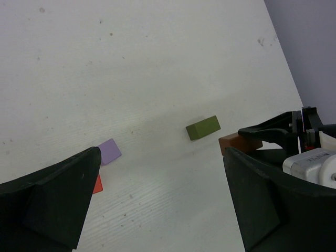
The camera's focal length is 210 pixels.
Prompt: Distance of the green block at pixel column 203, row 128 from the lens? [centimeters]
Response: 40.2 cm.

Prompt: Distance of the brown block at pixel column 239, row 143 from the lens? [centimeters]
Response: 33.4 cm.

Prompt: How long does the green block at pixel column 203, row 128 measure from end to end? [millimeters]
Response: 67 mm.

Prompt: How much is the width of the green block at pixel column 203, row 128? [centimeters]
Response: 3.0 cm.

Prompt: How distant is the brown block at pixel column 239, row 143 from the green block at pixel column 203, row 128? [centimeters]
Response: 8.7 cm.

